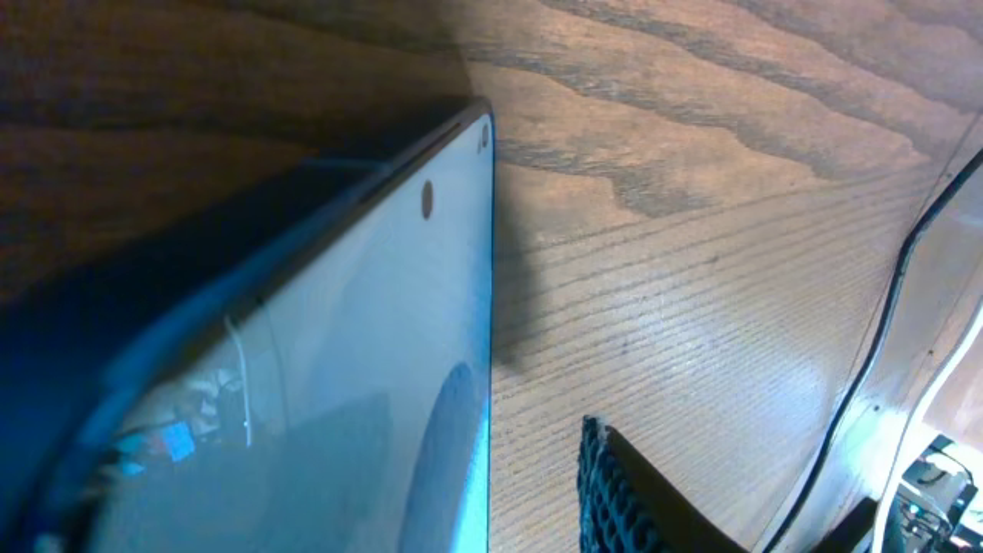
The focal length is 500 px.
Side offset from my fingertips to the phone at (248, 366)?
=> left 2.7 centimeters
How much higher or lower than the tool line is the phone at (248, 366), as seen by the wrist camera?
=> up 3.9 centimeters
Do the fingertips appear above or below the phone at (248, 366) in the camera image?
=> below
